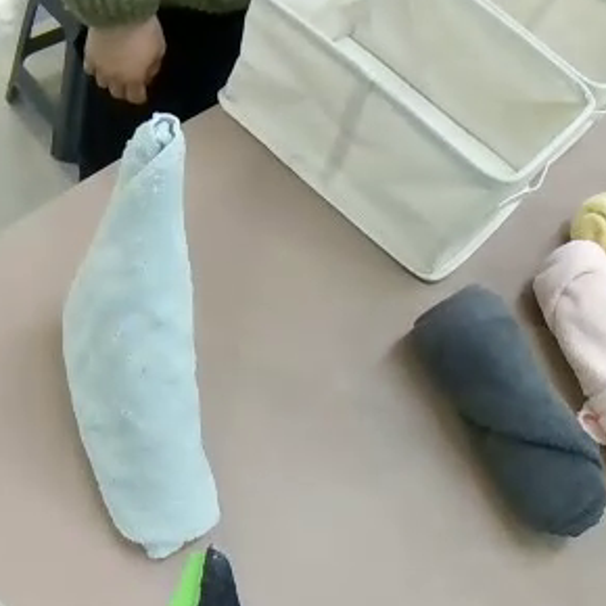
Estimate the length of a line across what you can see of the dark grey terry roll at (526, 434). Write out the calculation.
Actual span: about 20.7 cm
Edges: (441, 302), (587, 528)
Span in pixels = sqrt((587 - 441)^2 + (528 - 302)^2) = 269 px
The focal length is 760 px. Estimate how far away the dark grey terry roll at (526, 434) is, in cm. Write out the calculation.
Distance = focal length * actual span / span in pixels = 760 * 20.7 / 269 = 58.5 cm
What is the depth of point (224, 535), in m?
0.50
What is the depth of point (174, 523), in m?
0.46
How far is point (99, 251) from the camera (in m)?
0.41
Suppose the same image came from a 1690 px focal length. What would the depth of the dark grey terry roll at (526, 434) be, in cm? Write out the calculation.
Distance = focal length * actual span / span in pixels = 1690 * 20.7 / 269 = 130.0 cm
